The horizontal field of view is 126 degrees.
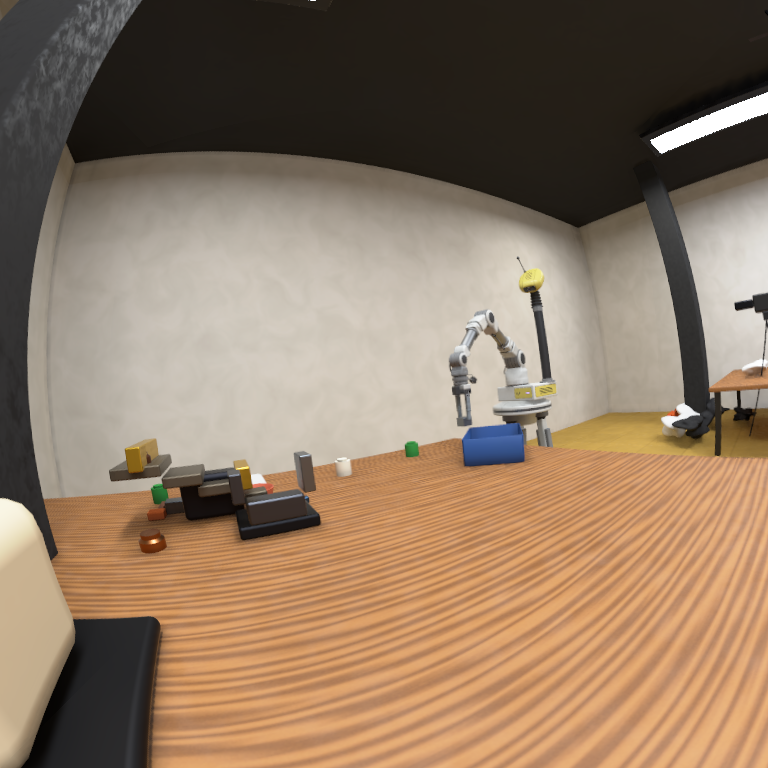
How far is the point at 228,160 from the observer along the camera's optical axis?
3.36m

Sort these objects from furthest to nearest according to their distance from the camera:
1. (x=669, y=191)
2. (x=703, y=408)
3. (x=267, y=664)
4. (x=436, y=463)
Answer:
1. (x=669, y=191)
2. (x=703, y=408)
3. (x=436, y=463)
4. (x=267, y=664)

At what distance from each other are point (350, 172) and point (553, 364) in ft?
14.75

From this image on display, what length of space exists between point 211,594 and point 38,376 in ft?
11.69

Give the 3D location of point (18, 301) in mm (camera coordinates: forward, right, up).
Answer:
(464, -830, 187)

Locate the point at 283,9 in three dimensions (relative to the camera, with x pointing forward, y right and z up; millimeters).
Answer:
(1557, -810, 3017)

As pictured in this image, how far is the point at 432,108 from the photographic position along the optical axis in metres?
3.11

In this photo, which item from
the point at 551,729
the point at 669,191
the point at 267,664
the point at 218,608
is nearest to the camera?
the point at 551,729

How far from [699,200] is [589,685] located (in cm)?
763.7

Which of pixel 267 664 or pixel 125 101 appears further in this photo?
pixel 125 101

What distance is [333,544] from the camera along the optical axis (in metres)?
0.67

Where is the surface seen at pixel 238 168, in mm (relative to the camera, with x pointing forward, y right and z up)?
(3419, -1759, 2605)

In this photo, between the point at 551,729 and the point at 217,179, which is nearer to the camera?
the point at 551,729

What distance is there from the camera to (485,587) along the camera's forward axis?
44.6cm

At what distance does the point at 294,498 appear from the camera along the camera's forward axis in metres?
0.76

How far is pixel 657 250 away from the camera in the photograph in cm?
499.6

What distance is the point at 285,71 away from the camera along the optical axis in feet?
7.57

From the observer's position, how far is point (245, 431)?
3376 millimetres

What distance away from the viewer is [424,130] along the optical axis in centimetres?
352.8

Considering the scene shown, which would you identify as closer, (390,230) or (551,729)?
(551,729)

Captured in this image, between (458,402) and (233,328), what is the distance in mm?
2752

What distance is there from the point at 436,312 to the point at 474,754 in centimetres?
458.4

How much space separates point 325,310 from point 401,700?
3.84 meters
